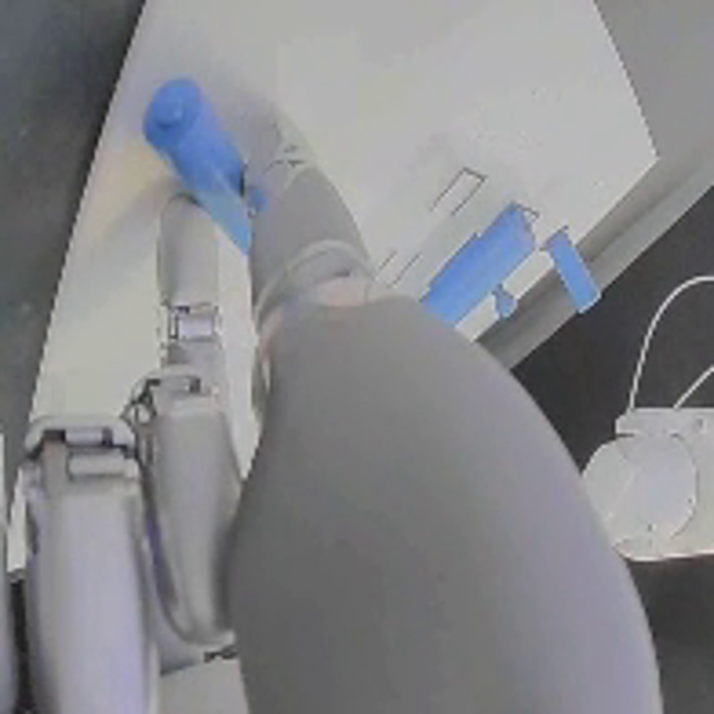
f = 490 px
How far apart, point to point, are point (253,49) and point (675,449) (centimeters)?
44.0 centimeters

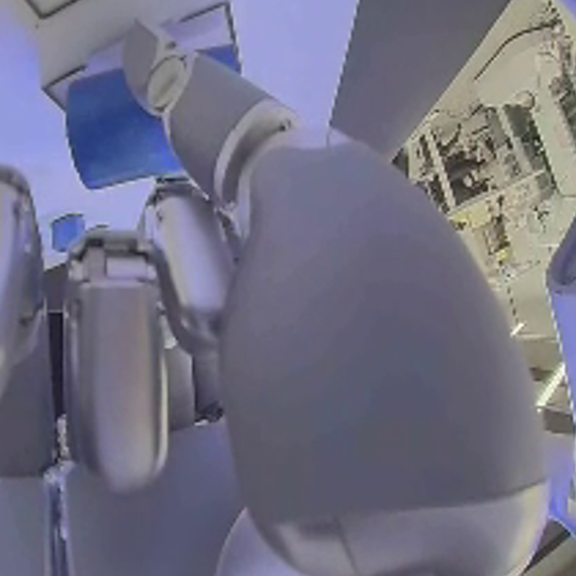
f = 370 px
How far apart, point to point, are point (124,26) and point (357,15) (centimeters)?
11.9 centimeters

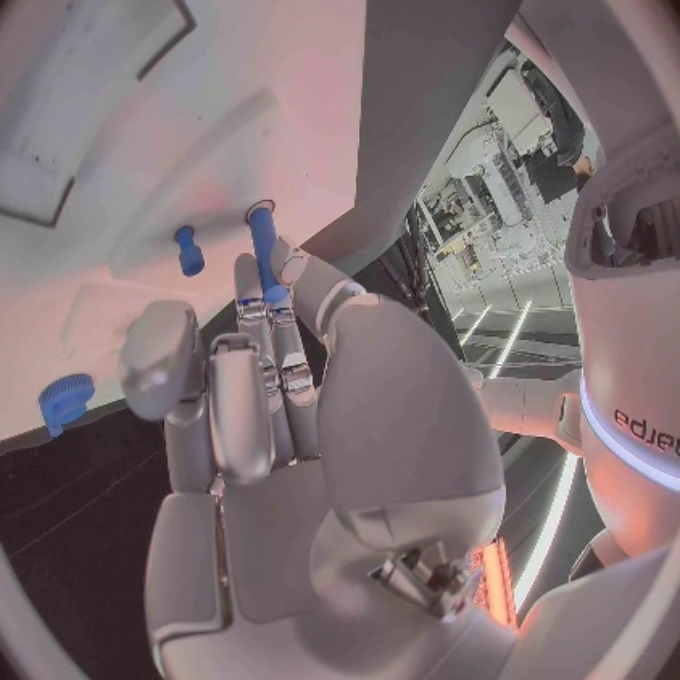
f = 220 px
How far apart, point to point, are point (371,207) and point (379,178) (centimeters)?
6.0 centimeters

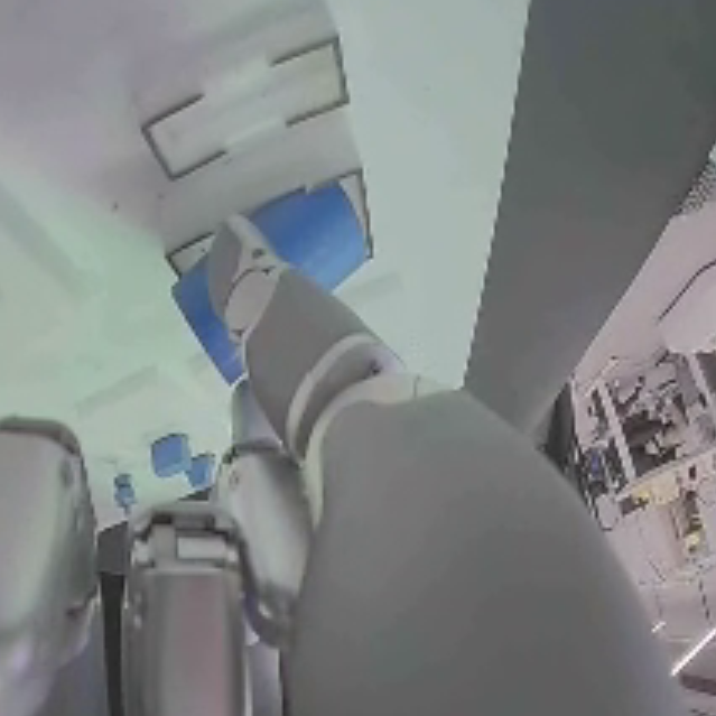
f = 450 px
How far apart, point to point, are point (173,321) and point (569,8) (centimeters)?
18.2 centimeters

